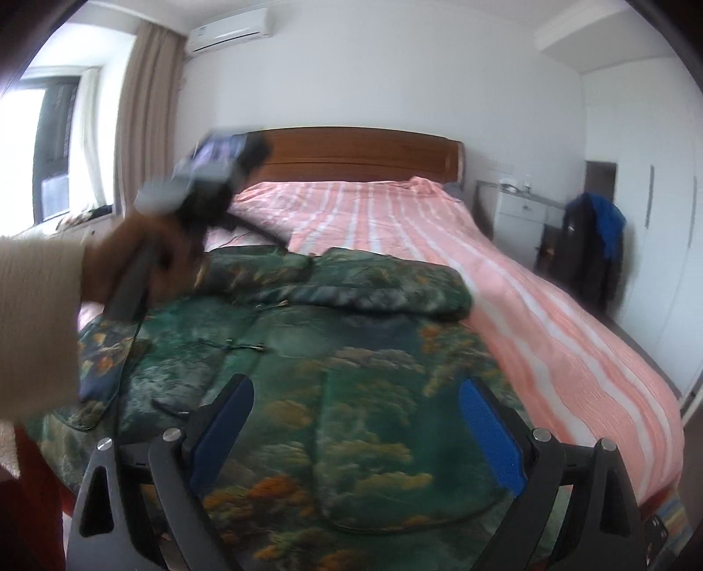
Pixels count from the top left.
(1) How far from the camera would you say the white nightstand near (523, 211) is? No need to be exact. Write numbers in words.
Solution: One hundred fifty-eight centimetres
(2) Depth estimate for the bed near (527, 281), please. No need to be exact. Write numbers in words.
Solution: Fifty-four centimetres
(3) Does the large green jacket near (360, 378) lie farther from the camera than the wooden headboard near (365, 154)? Return a boolean.
Solution: False
